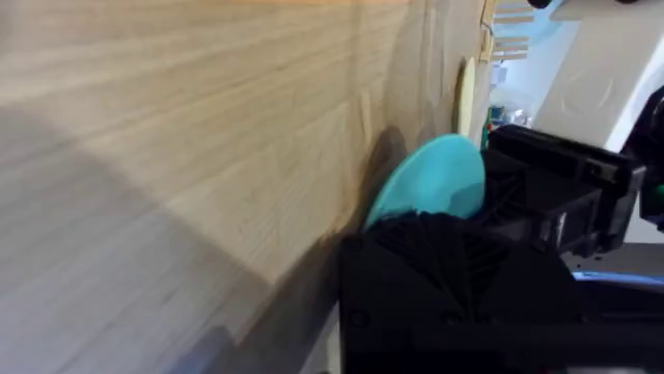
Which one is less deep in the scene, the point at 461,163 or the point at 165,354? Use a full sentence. Of the point at 165,354 and the point at 461,163, the one nearer the lens is the point at 165,354.
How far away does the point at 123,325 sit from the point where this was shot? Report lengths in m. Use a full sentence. The camera is separated from the point at 123,325 by 0.072 metres.
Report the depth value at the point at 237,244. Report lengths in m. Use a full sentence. Measured from the camera, the point at 237,244 is 0.100 metres away.
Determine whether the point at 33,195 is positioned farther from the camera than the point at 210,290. no
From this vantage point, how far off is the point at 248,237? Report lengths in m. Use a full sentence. In this image, the depth of the point at 248,237 is roughly 0.104 metres.
